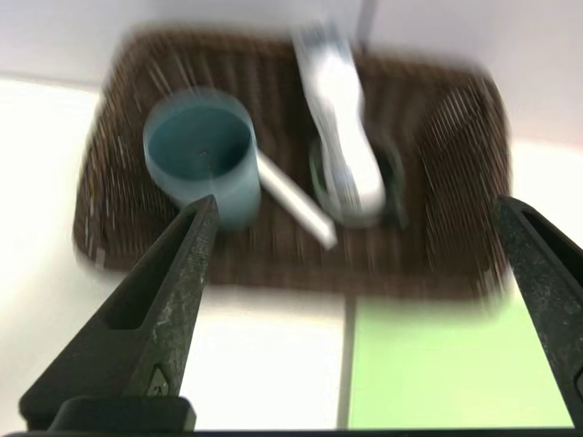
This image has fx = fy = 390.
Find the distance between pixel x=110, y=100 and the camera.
roughly 300 millimetres

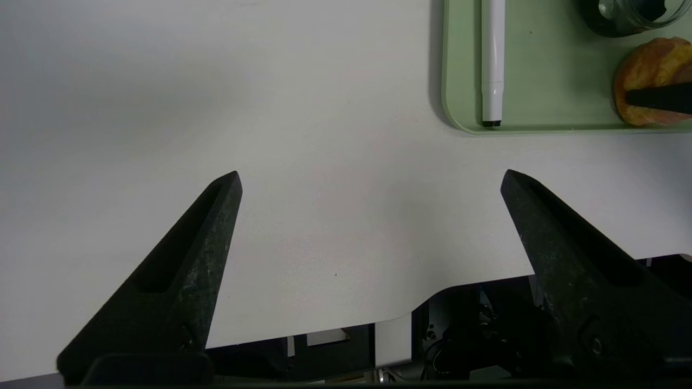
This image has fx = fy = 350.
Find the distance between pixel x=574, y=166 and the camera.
roughly 340 millimetres

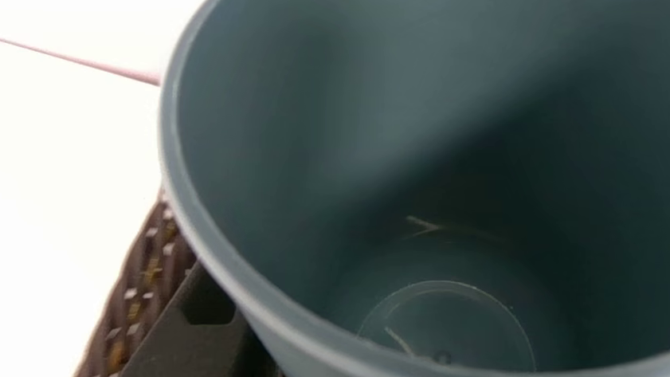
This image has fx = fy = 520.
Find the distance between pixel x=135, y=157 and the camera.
roughly 295 millimetres

